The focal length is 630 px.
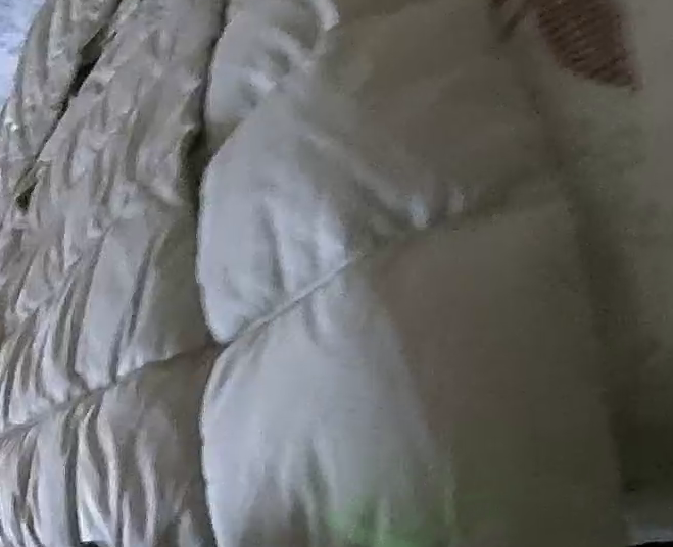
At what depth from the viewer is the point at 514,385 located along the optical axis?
0.073 metres

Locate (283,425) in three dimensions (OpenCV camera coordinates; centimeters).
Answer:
(-0.8, 2.4, 9.5)

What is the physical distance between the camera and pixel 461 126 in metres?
0.092

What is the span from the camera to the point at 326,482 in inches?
3.34

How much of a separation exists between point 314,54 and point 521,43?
4.0cm

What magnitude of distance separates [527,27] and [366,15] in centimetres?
3.1

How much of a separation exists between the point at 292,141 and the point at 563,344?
0.061m

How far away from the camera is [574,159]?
0.285ft

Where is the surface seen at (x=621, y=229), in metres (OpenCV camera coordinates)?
(0.038, -0.007, 0.078)

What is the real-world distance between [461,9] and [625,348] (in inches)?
2.67

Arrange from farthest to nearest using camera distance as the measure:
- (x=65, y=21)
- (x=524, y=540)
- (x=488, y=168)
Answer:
(x=65, y=21), (x=488, y=168), (x=524, y=540)

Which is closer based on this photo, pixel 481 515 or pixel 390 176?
pixel 481 515

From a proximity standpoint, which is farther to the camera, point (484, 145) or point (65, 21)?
point (65, 21)

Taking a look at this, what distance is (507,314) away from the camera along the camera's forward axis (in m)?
0.077

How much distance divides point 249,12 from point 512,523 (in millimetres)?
134

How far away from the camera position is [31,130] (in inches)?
14.85

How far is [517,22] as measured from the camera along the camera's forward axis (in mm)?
104

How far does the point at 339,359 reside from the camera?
0.088 m

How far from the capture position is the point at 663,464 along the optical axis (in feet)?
0.257

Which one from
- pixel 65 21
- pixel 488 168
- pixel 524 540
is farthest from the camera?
pixel 65 21

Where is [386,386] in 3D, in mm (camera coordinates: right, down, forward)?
(6, 14, 80)

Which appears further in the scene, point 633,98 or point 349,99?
point 349,99

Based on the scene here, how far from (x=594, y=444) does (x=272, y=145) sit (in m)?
0.079
